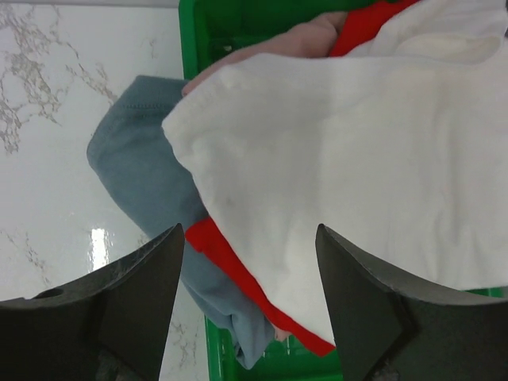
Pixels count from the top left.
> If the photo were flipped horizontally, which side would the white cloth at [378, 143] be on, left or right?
left
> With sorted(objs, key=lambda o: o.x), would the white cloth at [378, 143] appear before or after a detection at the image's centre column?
after
